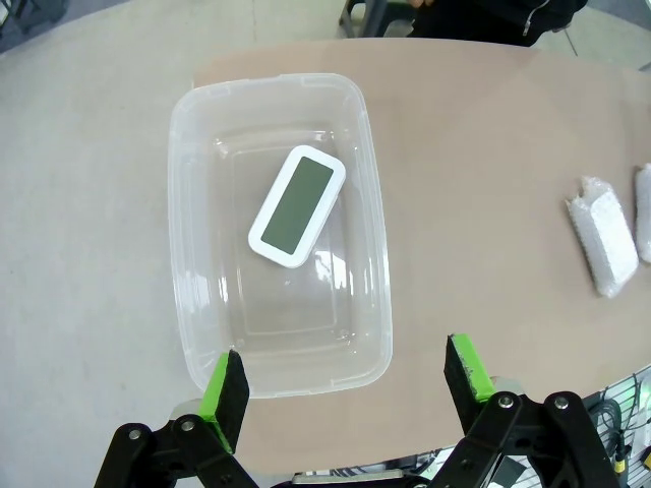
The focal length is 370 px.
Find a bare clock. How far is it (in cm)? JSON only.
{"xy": [297, 205], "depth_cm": 41.5}
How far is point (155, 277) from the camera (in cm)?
130.0
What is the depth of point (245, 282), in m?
0.454
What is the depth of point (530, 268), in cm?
47.5
